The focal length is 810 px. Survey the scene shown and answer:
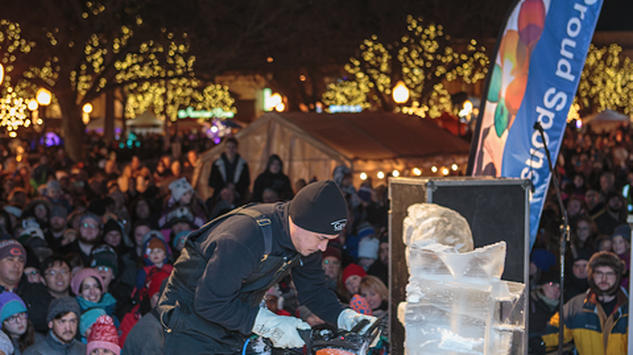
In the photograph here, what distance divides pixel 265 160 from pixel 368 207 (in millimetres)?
5540

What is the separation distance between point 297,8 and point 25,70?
27.1 feet

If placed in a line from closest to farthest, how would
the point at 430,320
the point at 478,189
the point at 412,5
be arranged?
the point at 430,320
the point at 478,189
the point at 412,5

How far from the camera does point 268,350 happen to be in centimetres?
451

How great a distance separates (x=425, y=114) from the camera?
3302cm

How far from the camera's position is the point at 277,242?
13.7 ft

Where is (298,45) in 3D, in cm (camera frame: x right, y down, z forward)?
(-53, -393, 2418)

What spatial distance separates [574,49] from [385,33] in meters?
25.4

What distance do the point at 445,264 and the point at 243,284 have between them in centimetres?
104

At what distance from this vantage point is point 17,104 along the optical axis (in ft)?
41.8

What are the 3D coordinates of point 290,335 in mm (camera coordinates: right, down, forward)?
(-127, 781, 4003)

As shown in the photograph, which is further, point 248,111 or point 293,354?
point 248,111

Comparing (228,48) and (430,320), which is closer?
(430,320)

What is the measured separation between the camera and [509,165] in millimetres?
7365

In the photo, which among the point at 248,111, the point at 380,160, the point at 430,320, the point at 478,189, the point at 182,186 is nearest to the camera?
the point at 430,320

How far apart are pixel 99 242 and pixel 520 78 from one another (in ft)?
17.7

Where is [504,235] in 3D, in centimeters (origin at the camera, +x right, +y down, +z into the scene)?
(138, 43, 600)

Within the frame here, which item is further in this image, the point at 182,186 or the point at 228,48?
the point at 228,48

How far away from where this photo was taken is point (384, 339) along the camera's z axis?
286 inches

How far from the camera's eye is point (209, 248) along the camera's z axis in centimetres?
402

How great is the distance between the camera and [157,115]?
52946 millimetres

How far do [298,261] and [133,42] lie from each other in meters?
20.1

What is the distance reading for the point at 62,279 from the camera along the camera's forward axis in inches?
290
